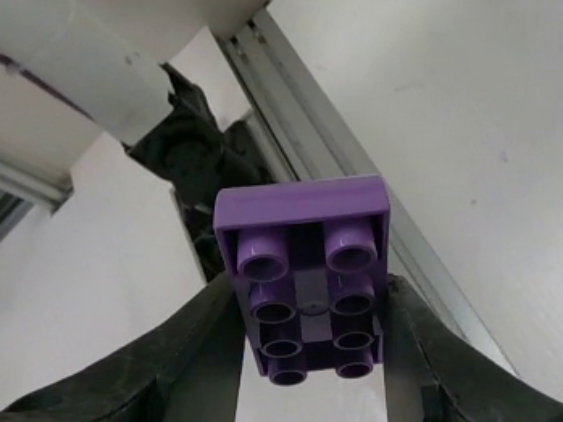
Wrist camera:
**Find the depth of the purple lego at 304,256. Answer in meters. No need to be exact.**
0.12 meters

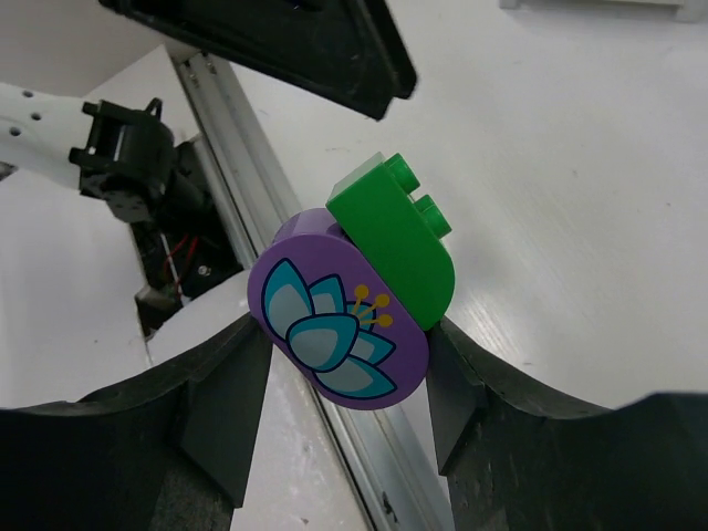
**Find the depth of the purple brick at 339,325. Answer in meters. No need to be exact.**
0.13 meters

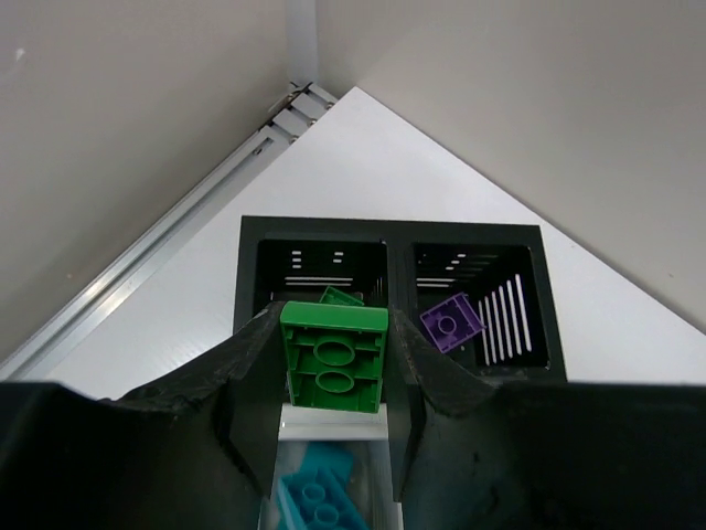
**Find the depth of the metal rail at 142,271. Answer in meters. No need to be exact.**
0.38 meters

